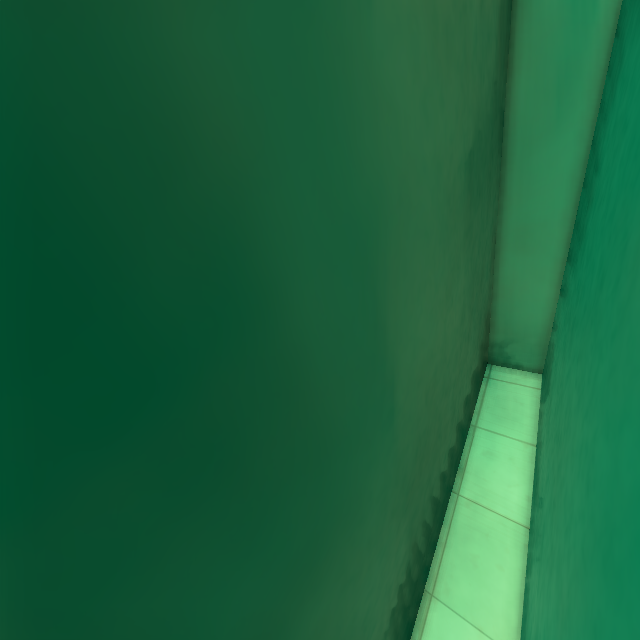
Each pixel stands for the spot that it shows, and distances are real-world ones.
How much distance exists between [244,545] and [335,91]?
350 millimetres

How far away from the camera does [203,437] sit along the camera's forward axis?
15.4 cm

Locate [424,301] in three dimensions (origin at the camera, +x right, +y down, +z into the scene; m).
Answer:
(0.176, -0.031, 0.442)

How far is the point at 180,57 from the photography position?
12.2 cm

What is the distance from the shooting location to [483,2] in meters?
0.50

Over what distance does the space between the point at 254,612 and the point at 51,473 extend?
0.676ft

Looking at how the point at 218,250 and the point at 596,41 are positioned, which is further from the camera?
the point at 596,41

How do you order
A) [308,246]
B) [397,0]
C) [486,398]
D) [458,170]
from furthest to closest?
[486,398] → [458,170] → [397,0] → [308,246]

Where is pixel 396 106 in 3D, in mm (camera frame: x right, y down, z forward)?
(83, -232, 286)

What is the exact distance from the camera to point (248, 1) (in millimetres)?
143

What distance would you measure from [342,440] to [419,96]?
0.42 meters

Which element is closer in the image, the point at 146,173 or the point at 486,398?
the point at 146,173

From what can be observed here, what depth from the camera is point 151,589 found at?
0.14 metres

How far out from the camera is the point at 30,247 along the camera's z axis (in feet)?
0.30

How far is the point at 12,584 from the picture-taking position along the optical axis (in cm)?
10.0

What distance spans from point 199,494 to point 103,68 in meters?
0.21

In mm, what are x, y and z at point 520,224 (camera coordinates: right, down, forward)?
(738, -351, 966)

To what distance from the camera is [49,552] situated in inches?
4.21

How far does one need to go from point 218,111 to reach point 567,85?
1.10 meters

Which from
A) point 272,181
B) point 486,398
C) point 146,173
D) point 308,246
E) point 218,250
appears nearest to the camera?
point 146,173

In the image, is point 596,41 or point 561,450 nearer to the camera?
point 561,450

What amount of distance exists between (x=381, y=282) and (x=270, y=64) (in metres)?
0.21

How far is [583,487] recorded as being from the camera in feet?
1.09
